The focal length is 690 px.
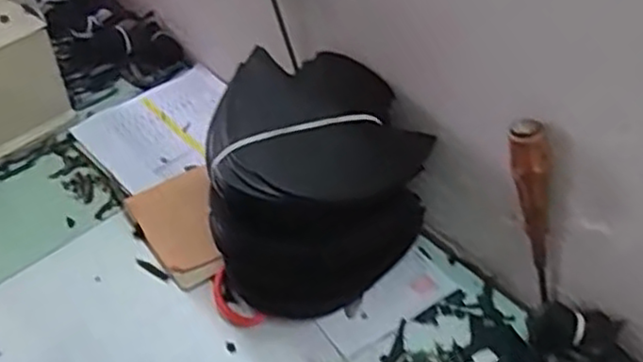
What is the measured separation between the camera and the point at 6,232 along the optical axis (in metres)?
0.776

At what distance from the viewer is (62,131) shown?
891mm

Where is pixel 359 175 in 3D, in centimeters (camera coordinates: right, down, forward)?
(3.5, -0.5, 62.3)

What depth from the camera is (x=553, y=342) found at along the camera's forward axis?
641mm

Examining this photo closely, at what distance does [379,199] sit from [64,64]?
0.577 metres

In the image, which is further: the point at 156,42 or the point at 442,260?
the point at 156,42

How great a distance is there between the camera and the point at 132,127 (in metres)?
0.896

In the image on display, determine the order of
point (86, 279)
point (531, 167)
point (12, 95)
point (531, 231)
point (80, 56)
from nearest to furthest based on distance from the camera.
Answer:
point (531, 167) → point (531, 231) → point (86, 279) → point (12, 95) → point (80, 56)

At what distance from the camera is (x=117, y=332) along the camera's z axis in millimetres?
689

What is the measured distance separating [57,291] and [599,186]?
0.538 m

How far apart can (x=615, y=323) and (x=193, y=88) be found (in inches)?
24.08

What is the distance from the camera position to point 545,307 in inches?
26.52

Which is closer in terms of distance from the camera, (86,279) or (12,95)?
(86,279)

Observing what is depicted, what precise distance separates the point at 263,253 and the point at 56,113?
1.362ft

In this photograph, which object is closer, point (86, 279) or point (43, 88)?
point (86, 279)

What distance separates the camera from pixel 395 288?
0.728 m

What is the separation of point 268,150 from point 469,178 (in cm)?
24.4

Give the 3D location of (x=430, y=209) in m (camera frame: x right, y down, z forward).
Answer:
(0.121, 0.032, 0.768)

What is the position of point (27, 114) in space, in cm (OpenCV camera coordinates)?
(-36.7, -8.3, 86.0)

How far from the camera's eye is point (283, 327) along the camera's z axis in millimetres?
703

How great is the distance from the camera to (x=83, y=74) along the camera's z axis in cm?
97.1

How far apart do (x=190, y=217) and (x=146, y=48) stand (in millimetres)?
344

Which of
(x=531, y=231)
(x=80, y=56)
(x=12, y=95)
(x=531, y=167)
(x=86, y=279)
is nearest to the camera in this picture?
(x=531, y=167)
